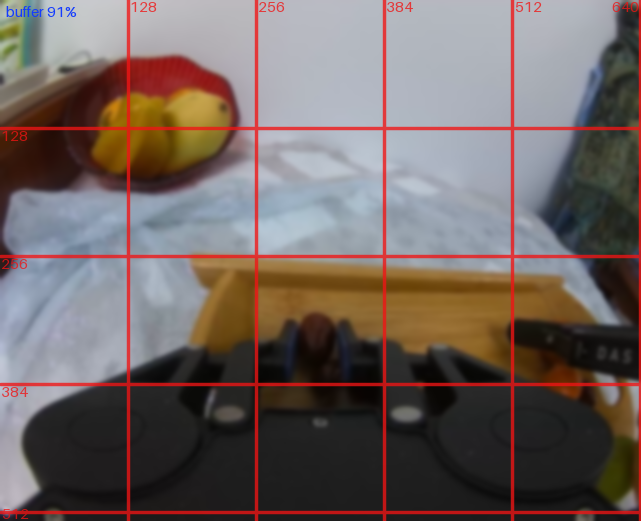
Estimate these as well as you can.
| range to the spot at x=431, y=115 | 46.3cm. |
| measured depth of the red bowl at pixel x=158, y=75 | 31.1cm. |
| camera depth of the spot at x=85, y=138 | 23.8cm. |
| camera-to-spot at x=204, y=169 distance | 31.6cm. |
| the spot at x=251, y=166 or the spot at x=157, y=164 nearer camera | The spot at x=157, y=164. |
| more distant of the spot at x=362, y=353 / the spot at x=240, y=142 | The spot at x=240, y=142. |
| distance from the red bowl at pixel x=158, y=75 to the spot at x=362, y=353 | 42.4cm. |
